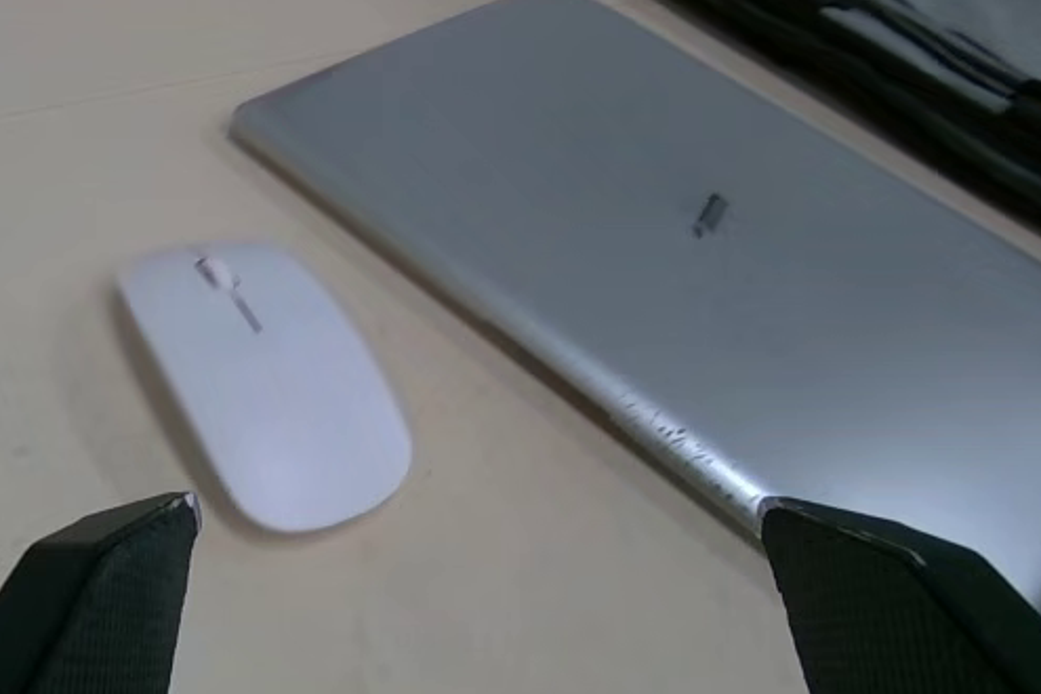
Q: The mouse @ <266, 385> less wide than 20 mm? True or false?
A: False
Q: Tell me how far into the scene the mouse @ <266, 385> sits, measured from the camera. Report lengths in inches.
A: About 8.5 in
